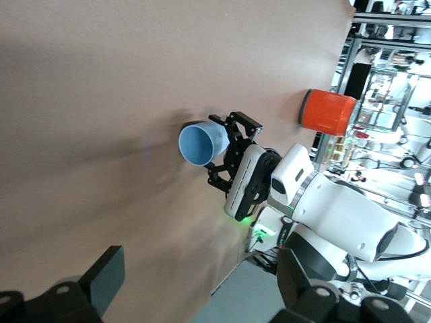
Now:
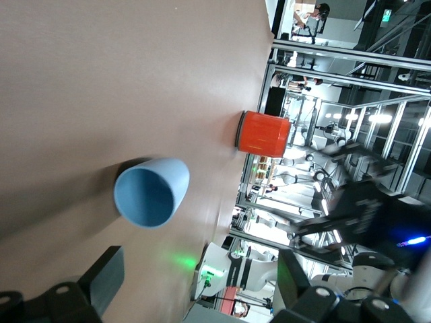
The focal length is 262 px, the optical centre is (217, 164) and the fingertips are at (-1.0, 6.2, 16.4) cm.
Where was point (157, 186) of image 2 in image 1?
[204, 139]
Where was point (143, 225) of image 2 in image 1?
[198, 163]
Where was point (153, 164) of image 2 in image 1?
[202, 125]
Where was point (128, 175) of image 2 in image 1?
[188, 131]
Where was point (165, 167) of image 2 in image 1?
[209, 127]
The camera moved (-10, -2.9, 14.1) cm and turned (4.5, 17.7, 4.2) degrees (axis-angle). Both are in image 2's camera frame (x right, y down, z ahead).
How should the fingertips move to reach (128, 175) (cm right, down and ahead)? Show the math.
Same point in image 1: (188, 131)
Lens distortion: small
Corrected for the turn = (188, 131) rotated by (-4.5, -17.7, -4.2) degrees = (99, 155)
Disparity in x = 99 - 128 = -29 px
Pixels from centre = 99 - 217 = -118 px
Depth = (focal length * move right - pixels from centre * move ahead) / disparity = (262 * (-10) - (-118) * 14.1) / (-29) = (-2620 - (-1663.8)) / (-29) = -956.2 / (-29) = 33.0 cm
Right of the camera = (x - centre x) * depth / focal length = (128 - 217) * 33.0 / 262 = -11.2 cm
Down from the camera = (y - centre y) * depth / focal length = (175 - 164) * 33.0 / 262 = 1.4 cm
From the fingertips = (right, down, depth) - fingertips = (-11.2, 1.4, 33.0) - (-1.0, 6.2, 16.4) = (-10.2, -4.8, 16.6) cm
Is that point where the fingertips would close? no
